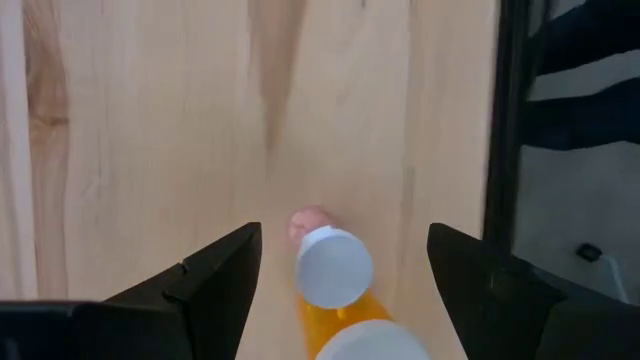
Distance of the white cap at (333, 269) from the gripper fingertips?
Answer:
0.015m.
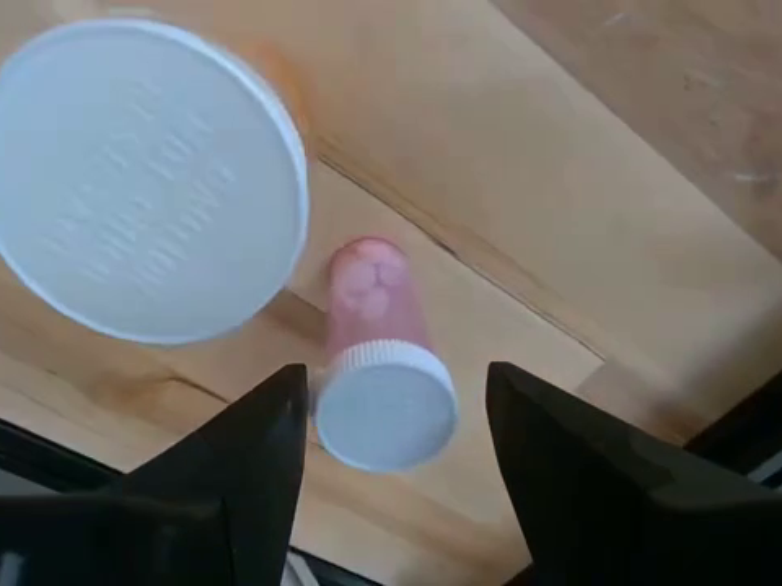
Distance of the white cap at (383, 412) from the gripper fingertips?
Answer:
0.014m.
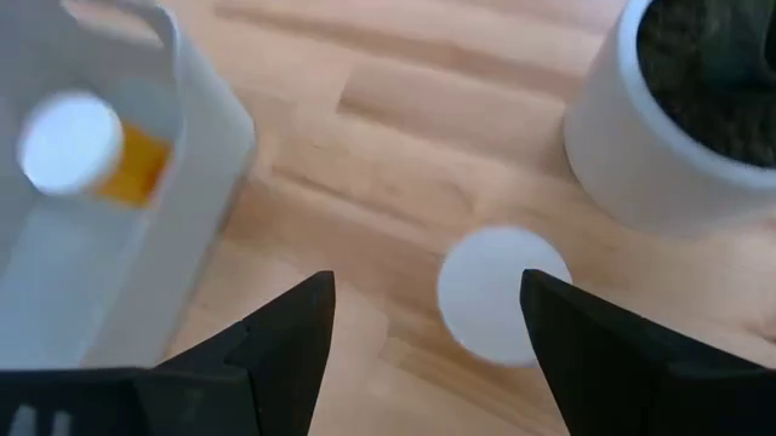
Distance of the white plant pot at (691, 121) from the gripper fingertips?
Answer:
0.110m.
